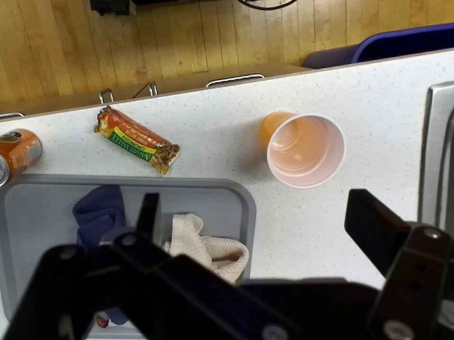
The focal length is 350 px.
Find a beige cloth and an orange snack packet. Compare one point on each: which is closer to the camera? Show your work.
Beige cloth: at (220, 253), depth ≈ 55.8 cm
Orange snack packet: at (121, 130), depth ≈ 48.8 cm
Compare the depths: 48.8 < 55.8
Closer to the camera: orange snack packet
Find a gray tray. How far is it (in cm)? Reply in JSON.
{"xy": [33, 223], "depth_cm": 55.1}
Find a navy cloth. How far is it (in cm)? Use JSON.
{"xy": [98, 210], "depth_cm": 53.0}
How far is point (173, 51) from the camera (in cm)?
123.8
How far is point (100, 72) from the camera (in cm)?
126.7
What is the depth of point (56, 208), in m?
0.544
